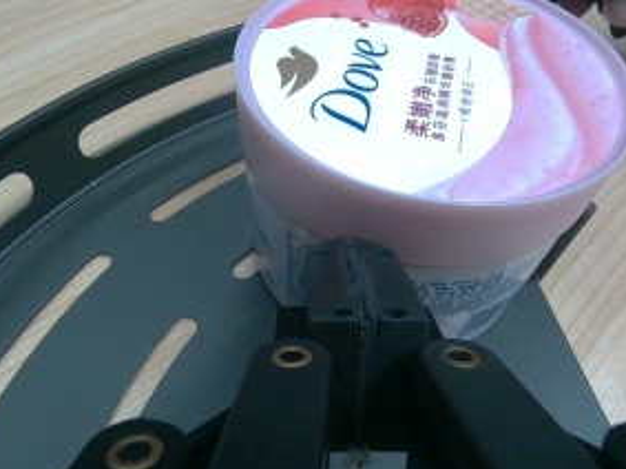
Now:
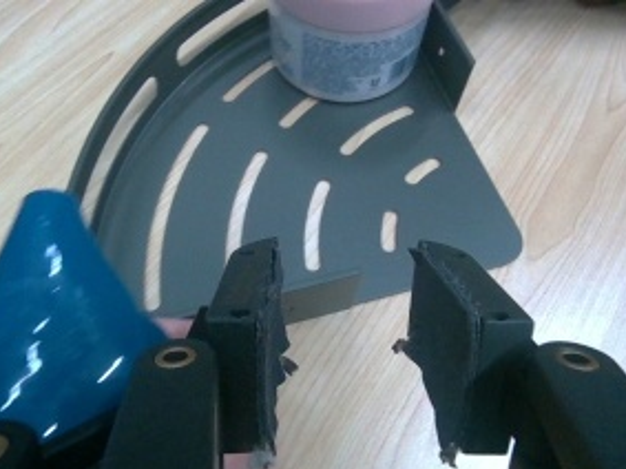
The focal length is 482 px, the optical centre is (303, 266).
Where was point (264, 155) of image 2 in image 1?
[193, 326]
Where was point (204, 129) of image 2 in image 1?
[105, 263]
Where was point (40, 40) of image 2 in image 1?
out of view
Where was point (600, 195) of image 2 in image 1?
out of view
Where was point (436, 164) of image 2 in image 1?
hidden
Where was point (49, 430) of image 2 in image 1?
on the gripper
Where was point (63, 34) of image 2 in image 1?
out of view
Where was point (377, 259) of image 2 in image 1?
out of view
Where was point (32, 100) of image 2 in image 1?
out of view
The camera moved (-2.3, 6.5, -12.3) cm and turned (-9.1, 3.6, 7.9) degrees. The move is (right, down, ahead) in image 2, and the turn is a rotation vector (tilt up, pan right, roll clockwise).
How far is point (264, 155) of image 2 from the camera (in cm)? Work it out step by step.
Match in image 1: (193, 326)
Lens distortion: small
Corrected for the turn = (193, 326) rotated by (9.1, -3.6, -7.9) degrees = (166, 266)
Disparity in y = 266 - 155 = 111 px
Pixels from centre = 266 - 266 = 0 px
Depth = (focal length * move down - pixels from centre * move ahead) / disparity = (482 * 6.5 - 0 * (-12.3)) / 111 = (3133 - 0) / 111 = 3133 / 111 = 28.2 cm
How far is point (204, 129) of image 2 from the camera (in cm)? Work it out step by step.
Match in image 1: (105, 263)
Lens distortion: small
Corrected for the turn = (105, 263) rotated by (9.1, -3.6, -7.9) degrees = (63, 215)
Disparity in x = 63 - 204 = -141 px
Pixels from centre = 63 - 303 = -240 px
Depth = (focal length * move right - pixels from centre * move ahead) / disparity = (482 * (-2.3) - (-240) * (-12.3)) / (-141) = (-1108.6 - 2952) / (-141) = -4060.6 / (-141) = 28.8 cm
